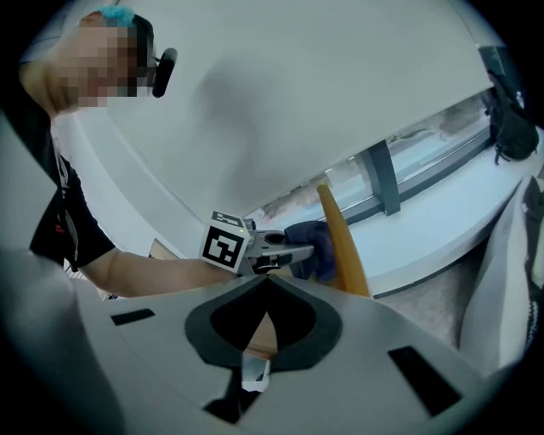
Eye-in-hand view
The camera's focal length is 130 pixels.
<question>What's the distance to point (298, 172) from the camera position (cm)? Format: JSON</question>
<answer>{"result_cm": 43.4}</answer>
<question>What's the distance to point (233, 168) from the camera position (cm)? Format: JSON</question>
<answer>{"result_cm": 48.3}</answer>
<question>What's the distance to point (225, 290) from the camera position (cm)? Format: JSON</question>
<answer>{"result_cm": 7.2}</answer>
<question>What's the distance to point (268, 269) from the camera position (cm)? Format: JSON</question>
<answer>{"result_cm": 21.0}</answer>
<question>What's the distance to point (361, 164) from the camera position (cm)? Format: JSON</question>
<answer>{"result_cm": 53.1}</answer>
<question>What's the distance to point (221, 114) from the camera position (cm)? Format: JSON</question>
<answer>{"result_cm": 36.6}</answer>
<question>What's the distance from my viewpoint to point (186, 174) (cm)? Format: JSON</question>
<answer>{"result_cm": 54.9}</answer>
